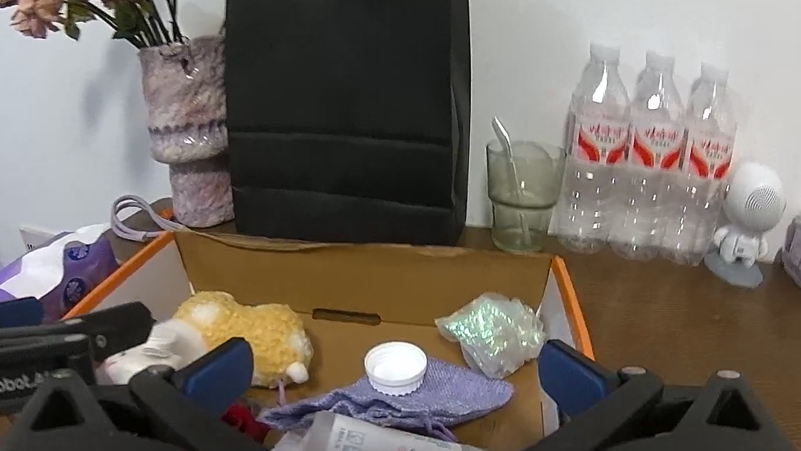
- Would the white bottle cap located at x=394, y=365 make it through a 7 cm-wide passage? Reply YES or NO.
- YES
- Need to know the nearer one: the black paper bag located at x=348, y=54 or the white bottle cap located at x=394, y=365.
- It's the white bottle cap.
